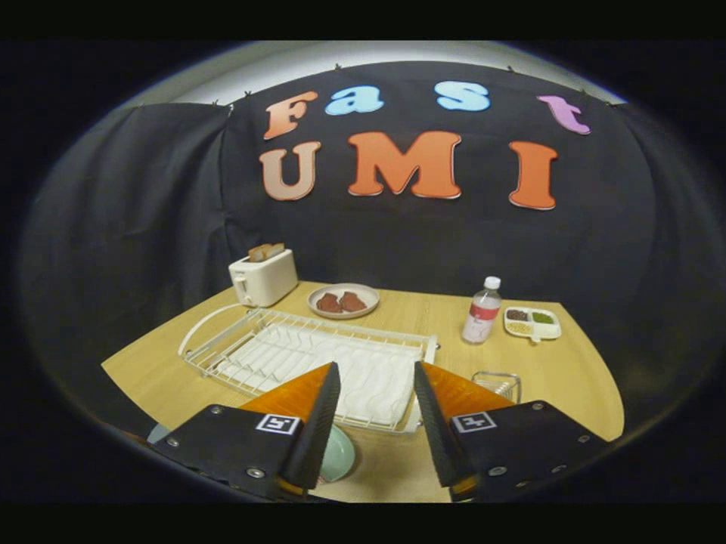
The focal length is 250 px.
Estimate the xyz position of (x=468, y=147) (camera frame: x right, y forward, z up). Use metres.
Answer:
(0.305, 0.594, 0.423)

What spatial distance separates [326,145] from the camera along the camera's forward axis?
2.449 feet

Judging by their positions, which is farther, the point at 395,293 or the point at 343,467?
the point at 395,293

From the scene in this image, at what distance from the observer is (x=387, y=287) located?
2.840 feet

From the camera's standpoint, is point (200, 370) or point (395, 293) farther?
point (395, 293)

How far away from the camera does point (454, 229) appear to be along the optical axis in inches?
27.94

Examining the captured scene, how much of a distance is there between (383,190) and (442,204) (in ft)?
0.638

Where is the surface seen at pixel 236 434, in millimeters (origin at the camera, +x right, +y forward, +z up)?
(-48, 63, -68)

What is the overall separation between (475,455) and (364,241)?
81.3cm

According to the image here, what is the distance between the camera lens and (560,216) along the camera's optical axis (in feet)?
1.836

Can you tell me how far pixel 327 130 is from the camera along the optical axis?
721 mm

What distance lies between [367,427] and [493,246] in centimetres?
65.2

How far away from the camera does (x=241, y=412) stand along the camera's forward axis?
7.8cm

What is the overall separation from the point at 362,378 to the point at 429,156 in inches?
27.36

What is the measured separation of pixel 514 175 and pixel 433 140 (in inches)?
10.49

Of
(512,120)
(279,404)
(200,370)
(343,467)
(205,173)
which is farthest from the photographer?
(205,173)

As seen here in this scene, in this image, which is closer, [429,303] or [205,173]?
[429,303]

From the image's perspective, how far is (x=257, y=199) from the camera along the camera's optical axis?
948 millimetres

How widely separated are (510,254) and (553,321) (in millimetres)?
273

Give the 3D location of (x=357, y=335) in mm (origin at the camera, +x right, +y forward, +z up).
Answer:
(-14, 558, -168)

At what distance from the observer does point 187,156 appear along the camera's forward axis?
767 mm

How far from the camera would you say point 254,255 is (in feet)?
2.226

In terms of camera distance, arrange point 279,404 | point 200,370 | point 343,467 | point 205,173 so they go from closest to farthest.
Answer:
point 279,404
point 343,467
point 200,370
point 205,173
